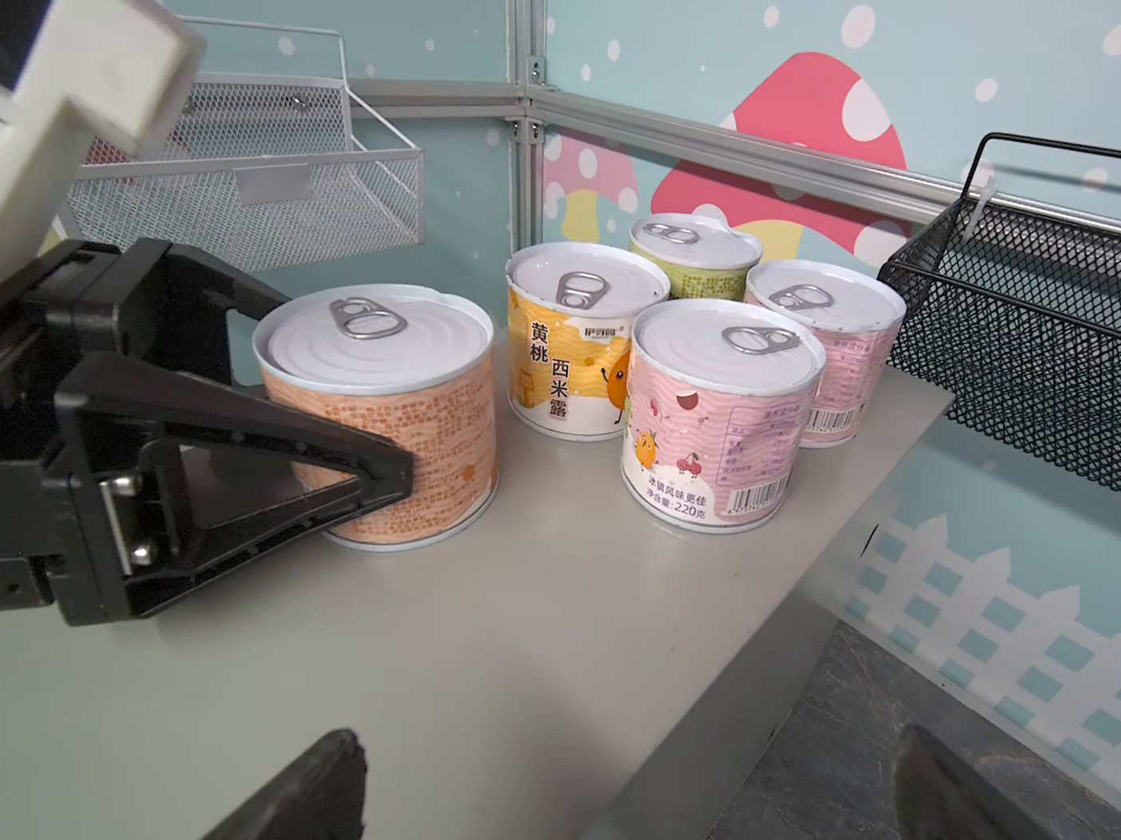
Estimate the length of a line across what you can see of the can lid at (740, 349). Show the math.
Actual size ≈ 7.4 cm
Opposite edges: (635, 329), (825, 365)
Size in pixels = sqrt((825 - 635)^2 + (365 - 329)^2) = 193 px
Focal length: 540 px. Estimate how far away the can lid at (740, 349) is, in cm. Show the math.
Distance = focal length * actual size / size in pixels = 540 * 7.4 / 193 = 20.7 cm
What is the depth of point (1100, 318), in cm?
39.6
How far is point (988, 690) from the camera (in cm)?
59.4
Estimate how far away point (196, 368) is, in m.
0.205
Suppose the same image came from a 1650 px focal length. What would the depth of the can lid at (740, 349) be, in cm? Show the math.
Distance = focal length * actual size / size in pixels = 1650 * 7.4 / 193 = 63.3 cm
